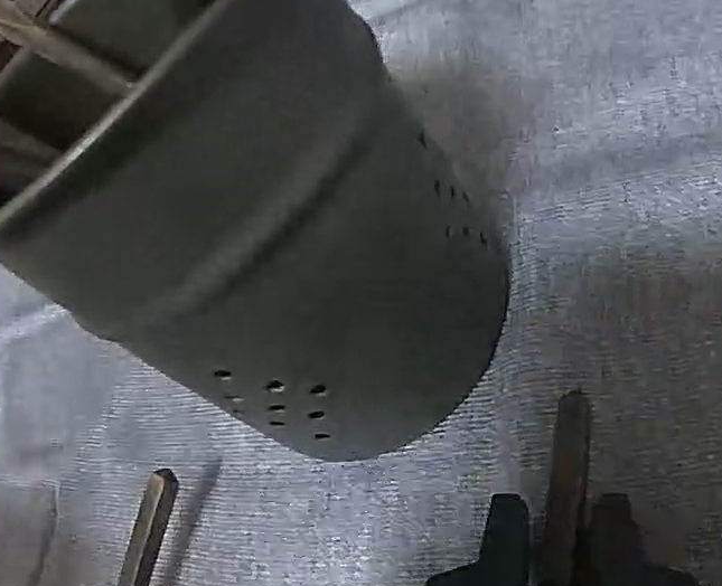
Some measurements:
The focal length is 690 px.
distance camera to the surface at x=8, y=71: 14 centimetres
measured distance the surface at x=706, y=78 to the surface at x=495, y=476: 12 centimetres
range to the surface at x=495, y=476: 14 centimetres
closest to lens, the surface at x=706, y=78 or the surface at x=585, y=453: the surface at x=585, y=453
